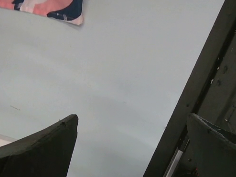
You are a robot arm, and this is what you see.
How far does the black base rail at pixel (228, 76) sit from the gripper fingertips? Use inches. 10.9 inches
